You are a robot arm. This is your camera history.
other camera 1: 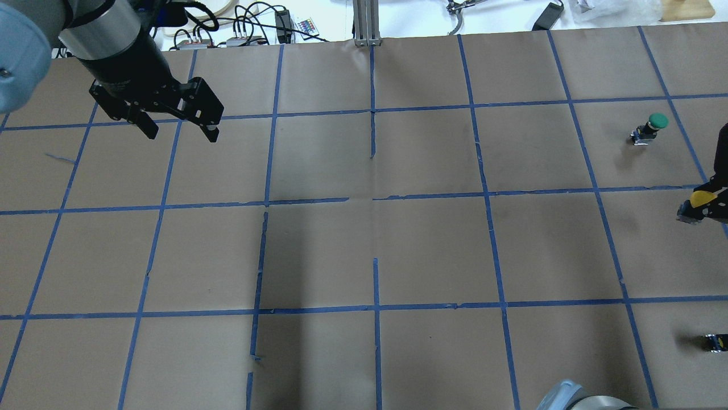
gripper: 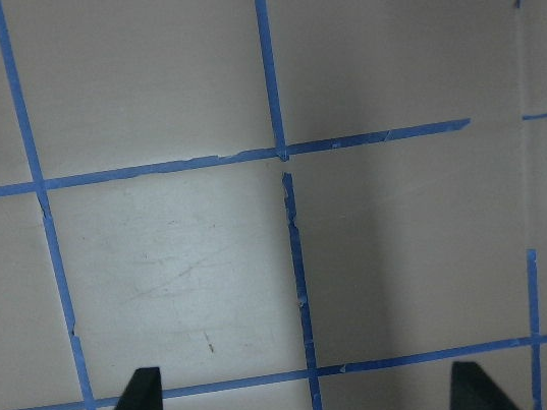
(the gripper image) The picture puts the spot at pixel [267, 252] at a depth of 48.1 centimetres.
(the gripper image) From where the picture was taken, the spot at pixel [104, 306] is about 48.5 centimetres away.
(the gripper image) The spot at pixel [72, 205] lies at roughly 46.4 centimetres from the camera.
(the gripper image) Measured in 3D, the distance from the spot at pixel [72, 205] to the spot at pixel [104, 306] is 11.0 centimetres.
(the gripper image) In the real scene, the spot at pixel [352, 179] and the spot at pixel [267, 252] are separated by 11.4 centimetres, point to point.
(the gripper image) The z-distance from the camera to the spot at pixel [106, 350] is 49.4 centimetres.
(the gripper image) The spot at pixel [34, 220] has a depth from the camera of 46.6 centimetres.
